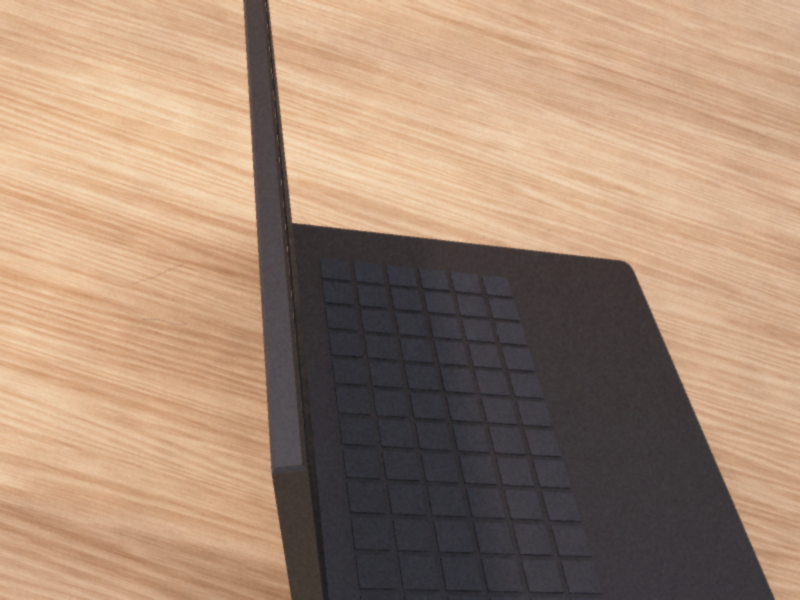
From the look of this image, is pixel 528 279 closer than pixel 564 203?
Yes

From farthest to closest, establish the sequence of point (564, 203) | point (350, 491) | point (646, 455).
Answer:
point (564, 203), point (646, 455), point (350, 491)

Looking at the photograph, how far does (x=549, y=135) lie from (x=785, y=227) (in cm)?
18.1

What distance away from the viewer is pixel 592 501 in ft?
1.681

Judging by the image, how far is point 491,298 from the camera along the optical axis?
60.2 centimetres

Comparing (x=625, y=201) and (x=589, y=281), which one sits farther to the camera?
(x=625, y=201)

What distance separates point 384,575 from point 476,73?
46.8cm

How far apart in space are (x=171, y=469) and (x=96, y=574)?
0.062 metres

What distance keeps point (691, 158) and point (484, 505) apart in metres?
0.412

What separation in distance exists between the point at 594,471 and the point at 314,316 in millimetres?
162

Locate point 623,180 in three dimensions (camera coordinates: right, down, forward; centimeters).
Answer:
(15.8, -8.4, 75.6)

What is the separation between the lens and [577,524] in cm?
50.0

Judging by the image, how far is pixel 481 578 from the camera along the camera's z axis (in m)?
0.464

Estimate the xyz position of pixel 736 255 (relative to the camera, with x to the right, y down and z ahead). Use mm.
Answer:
(227, -30, 723)

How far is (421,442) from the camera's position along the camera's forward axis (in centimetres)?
51.0

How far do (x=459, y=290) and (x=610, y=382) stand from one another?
0.318ft

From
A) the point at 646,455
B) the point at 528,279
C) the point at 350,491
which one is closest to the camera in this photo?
the point at 350,491

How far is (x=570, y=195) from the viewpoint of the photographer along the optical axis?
28.51 inches

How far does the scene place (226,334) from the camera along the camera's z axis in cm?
54.7

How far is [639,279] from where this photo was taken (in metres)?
0.674

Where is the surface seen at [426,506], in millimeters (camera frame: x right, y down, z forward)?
(12, 93, 485)

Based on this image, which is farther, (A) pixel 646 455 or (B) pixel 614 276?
(B) pixel 614 276

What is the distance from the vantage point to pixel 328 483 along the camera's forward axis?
0.480 m
